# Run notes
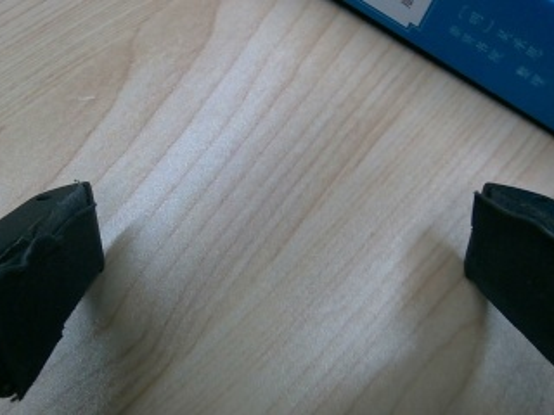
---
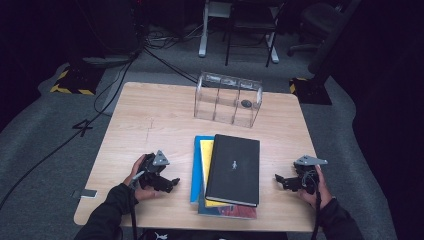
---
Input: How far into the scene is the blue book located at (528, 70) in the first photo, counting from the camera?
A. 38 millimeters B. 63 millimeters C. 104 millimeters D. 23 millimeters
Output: C. 104 millimeters
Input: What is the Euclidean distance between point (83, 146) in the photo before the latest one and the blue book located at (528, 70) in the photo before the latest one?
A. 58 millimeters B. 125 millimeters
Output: B. 125 millimeters
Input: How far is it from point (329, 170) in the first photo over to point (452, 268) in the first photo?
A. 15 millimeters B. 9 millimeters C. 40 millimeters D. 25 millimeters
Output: C. 40 millimeters
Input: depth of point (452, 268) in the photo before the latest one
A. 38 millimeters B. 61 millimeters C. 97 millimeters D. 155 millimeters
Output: C. 97 millimeters
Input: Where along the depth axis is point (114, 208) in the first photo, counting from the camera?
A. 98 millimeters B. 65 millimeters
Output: A. 98 millimeters
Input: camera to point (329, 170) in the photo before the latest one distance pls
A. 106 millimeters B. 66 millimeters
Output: A. 106 millimeters
